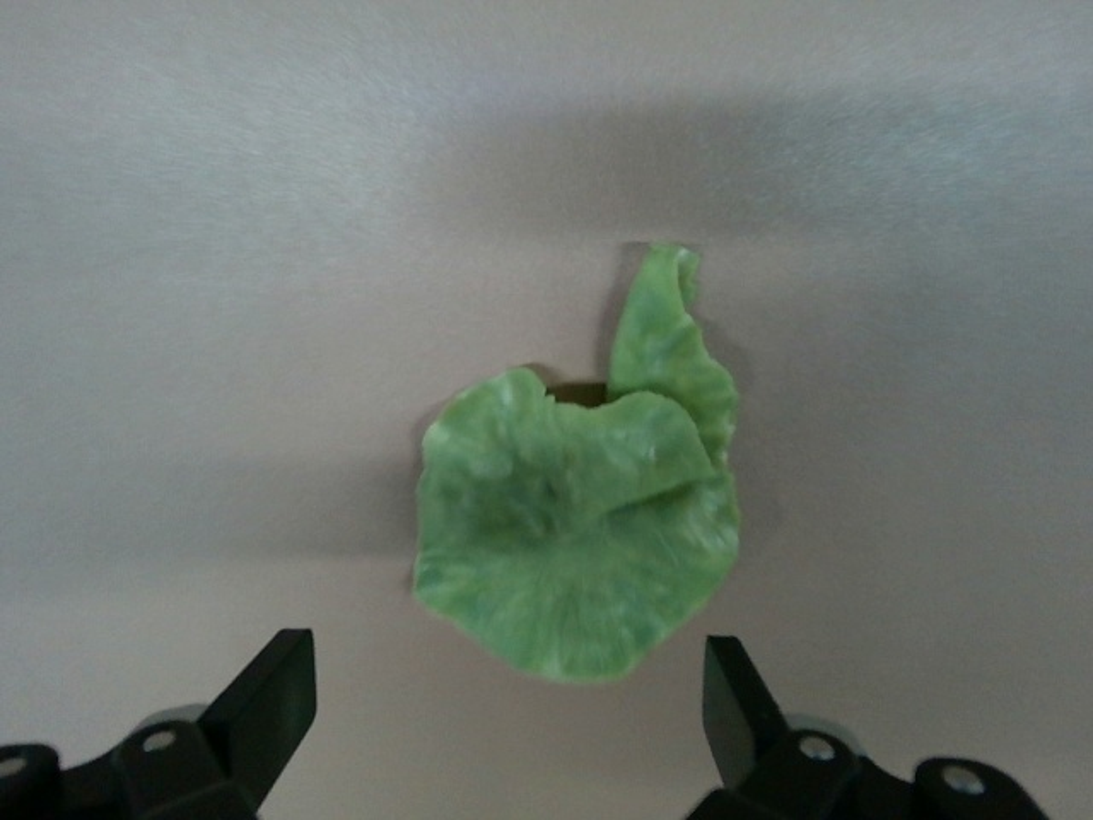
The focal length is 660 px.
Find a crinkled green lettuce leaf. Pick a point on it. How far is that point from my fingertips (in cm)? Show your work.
Where the fingertips would meet: pixel (510, 667), depth ≈ 16.4 cm
Crinkled green lettuce leaf: pixel (578, 525), depth ≈ 22.0 cm
Forward = object depth − fingertip depth = 22.0 − 16.4 = 5.6 cm
Right of the fingertips ≈ 1.9 cm
Down from the fingertips ≈ -2.6 cm
Straight-line distance = √(forward² + right² + down²) = √(5.6² + 1.9² + (-2.6)²) = 6.5 cm
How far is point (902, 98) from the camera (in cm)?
19.0
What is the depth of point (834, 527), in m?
0.238
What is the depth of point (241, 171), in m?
0.194
